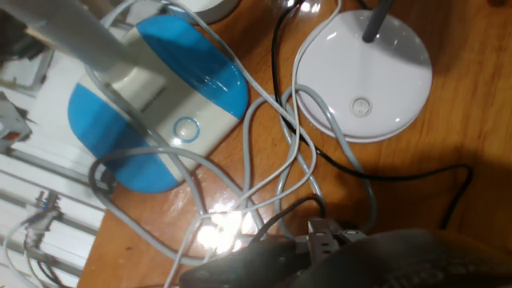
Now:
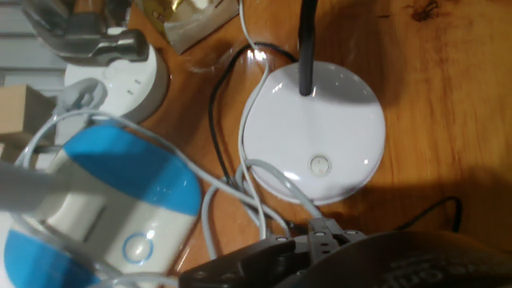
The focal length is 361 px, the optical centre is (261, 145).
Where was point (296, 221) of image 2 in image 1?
[323, 149]
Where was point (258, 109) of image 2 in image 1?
[320, 41]
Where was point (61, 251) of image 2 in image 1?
[120, 113]
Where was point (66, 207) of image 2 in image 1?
[130, 78]
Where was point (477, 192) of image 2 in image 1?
[489, 171]
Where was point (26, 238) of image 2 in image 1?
[90, 94]
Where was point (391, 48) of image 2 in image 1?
[457, 22]
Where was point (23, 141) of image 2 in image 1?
[104, 9]
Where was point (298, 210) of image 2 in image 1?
[327, 141]
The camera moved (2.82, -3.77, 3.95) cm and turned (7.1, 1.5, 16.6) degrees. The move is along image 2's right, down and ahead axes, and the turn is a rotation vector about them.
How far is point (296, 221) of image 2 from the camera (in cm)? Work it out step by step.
Same point in image 1: (323, 149)
Lens distortion: small
Without the rotation = (323, 149) rotated by (-7.1, -1.5, -16.6) degrees = (319, 177)
Disparity in y = 177 - 221 = -44 px
Pixels from centre = 177 - 145 = 32 px
Depth = (focal length × move down - pixels from centre × move ahead) / disparity = (361 × (-3.77) - 32 × 3.95) / (-44) = (-1360.97 - 126.4) / (-44) = -1487.37 / (-44) = 33.8 cm
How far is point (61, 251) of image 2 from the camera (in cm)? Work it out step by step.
Same point in image 1: (120, 113)
Lens distortion: small
Without the rotation = (120, 113) rotated by (-7.1, -1.5, -16.6) degrees = (112, 201)
Disparity in x = 112 - 61 = 51 px
Pixels from centre = 112 - 261 = -149 px
Depth = (focal length × move right - pixels from centre × move ahead) / disparity = (361 × 2.82 - (-149) × 3.95) / 51 = (1018.02 - (-588.55)) / 51 = 1606.57 / 51 = 31.5 cm
